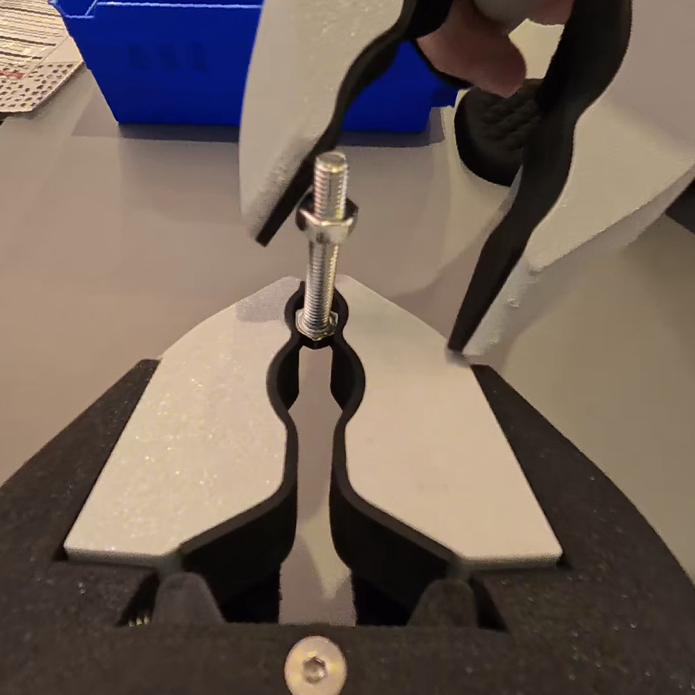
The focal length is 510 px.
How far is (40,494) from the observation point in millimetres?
69

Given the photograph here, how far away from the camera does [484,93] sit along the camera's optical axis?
16.62 inches

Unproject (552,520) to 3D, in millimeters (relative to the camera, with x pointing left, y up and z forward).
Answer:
(-27, -22, 72)

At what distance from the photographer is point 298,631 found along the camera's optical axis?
0.179ft

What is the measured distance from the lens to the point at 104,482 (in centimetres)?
7.1

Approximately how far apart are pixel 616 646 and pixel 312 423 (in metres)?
0.229

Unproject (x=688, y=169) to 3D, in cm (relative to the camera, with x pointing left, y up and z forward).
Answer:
(-5.7, 3.1, 8.7)

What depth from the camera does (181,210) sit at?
1.196 feet

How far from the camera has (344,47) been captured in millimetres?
80

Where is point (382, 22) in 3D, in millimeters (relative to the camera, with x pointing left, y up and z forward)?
(-5, 54, 80)

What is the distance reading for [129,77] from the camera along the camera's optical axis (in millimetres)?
374

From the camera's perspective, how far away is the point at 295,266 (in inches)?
13.44

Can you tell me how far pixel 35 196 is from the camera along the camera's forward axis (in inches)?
14.50
